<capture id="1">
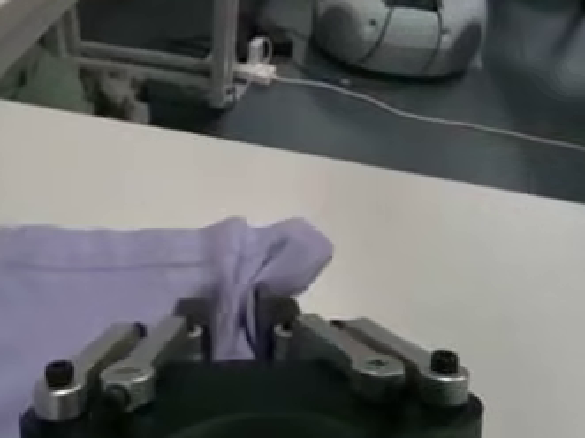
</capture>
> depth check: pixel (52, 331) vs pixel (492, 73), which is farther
pixel (492, 73)
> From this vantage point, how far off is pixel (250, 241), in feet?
0.9ft
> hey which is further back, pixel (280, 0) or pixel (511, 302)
pixel (280, 0)
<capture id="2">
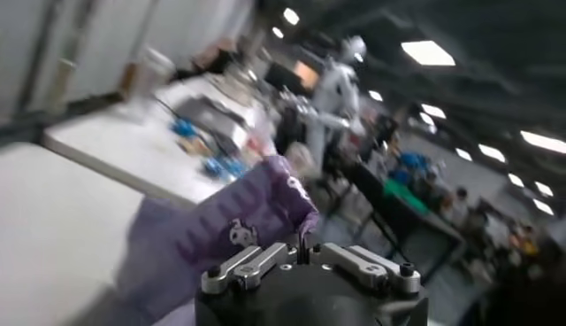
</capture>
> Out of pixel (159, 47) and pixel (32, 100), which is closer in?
pixel (32, 100)
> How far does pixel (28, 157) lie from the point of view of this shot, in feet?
1.5ft
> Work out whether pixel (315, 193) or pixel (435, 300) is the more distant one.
pixel (315, 193)
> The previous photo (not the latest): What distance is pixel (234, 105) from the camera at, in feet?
5.8ft
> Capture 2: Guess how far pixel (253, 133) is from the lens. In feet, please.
2.6ft
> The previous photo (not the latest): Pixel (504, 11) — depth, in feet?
8.4ft
